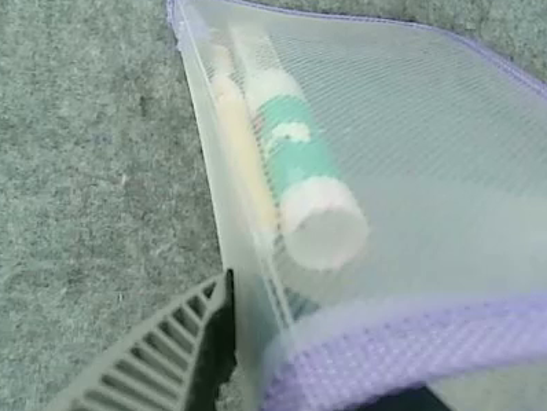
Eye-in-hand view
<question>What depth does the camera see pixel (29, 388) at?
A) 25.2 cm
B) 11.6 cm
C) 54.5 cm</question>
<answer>A</answer>
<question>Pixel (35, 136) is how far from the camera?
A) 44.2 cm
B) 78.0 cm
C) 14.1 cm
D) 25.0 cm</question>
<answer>D</answer>
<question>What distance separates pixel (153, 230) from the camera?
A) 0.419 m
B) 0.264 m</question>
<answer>B</answer>
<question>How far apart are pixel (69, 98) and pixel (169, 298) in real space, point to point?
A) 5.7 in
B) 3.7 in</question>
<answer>B</answer>
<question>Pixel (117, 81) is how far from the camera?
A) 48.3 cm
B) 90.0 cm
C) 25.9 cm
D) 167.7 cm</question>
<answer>C</answer>
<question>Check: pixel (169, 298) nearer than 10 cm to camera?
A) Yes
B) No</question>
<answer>B</answer>
